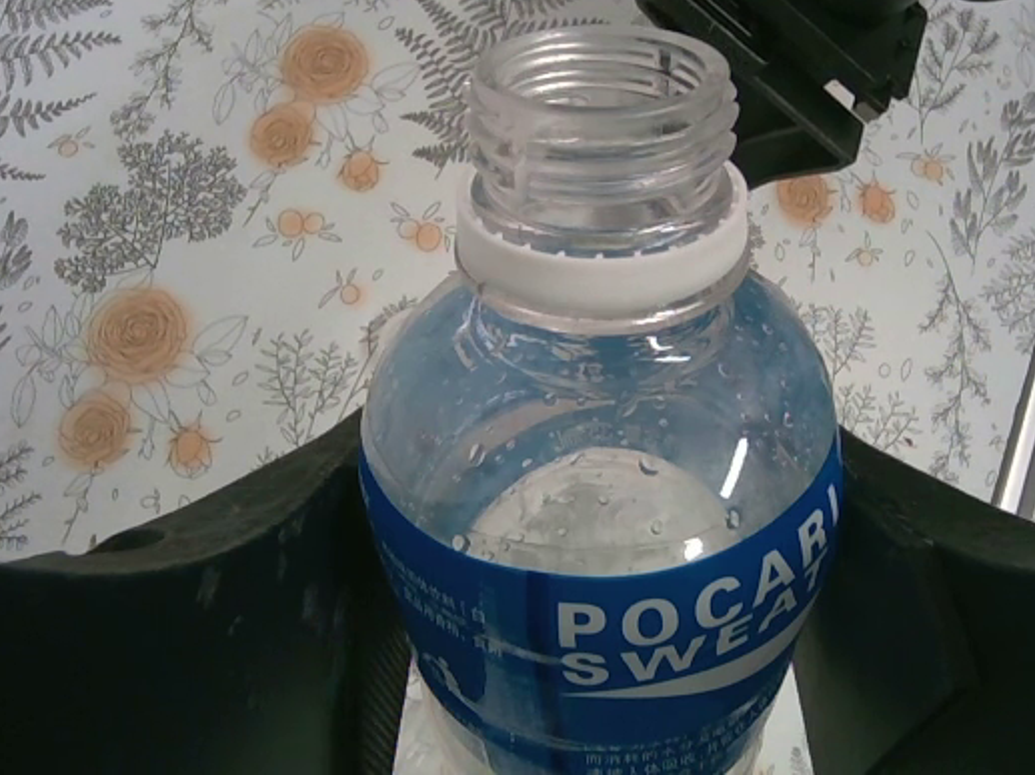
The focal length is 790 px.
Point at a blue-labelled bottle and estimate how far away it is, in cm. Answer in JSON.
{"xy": [605, 469], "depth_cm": 9.7}
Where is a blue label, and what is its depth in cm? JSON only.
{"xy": [631, 673], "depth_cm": 9.6}
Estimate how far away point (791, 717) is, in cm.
33.1
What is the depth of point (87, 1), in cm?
36.1
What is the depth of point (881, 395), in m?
0.370
